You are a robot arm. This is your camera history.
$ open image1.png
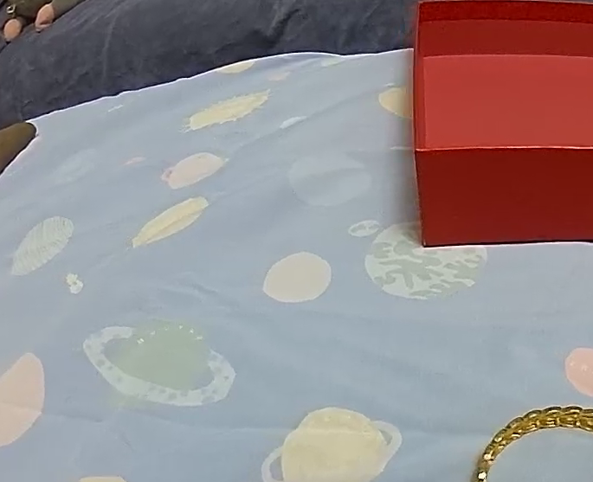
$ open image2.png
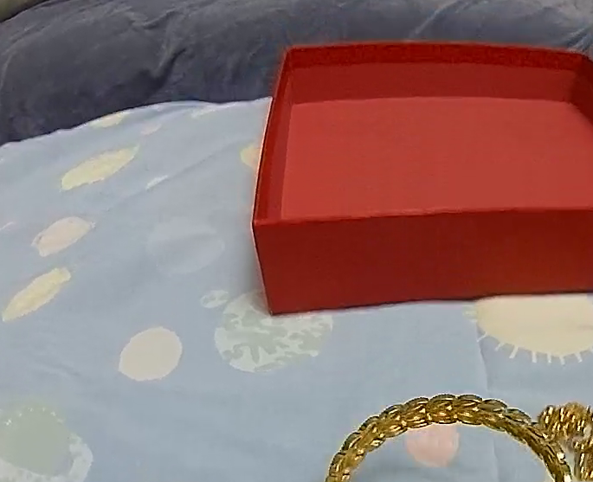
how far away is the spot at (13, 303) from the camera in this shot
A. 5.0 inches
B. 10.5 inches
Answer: B
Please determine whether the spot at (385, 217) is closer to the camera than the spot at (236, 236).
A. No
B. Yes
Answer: B
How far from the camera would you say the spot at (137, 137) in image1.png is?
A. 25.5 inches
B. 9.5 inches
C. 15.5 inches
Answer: C
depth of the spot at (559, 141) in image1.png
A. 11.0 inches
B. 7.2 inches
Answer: A
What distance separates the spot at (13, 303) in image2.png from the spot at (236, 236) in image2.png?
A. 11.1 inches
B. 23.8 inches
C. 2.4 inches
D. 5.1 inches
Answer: D
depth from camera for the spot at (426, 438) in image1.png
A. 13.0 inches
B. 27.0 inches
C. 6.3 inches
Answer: C
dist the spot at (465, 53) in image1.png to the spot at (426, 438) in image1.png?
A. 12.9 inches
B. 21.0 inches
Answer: A
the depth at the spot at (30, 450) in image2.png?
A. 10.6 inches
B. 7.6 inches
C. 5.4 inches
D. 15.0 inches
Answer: B
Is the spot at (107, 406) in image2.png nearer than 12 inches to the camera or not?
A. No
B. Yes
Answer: B
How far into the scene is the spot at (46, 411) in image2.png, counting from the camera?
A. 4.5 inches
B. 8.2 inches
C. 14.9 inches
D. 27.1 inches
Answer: B
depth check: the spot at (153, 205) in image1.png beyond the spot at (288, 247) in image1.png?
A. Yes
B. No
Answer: A
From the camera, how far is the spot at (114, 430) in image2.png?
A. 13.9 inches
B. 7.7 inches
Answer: B
